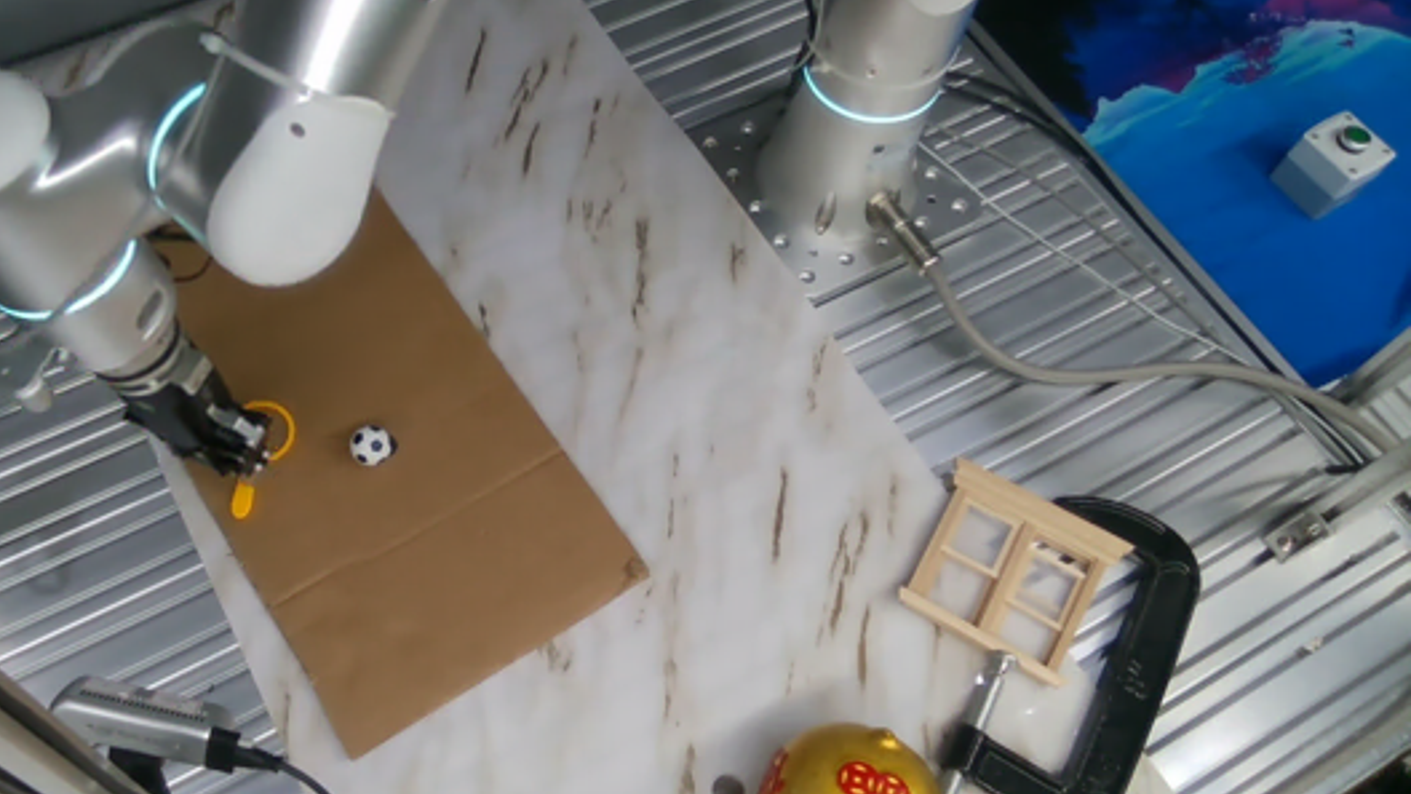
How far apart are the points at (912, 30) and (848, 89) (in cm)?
8.5
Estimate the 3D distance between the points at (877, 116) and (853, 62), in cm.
6.2
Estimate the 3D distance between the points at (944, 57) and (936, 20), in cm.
6.1
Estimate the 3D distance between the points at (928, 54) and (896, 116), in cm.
7.1
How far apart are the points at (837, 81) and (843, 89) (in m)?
0.008
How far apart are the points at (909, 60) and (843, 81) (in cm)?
6.1
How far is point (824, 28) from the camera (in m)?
1.039
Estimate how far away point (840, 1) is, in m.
1.006
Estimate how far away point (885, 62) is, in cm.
101.7
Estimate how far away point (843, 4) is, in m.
1.003
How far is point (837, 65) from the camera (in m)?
1.045
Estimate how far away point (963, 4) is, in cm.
97.5
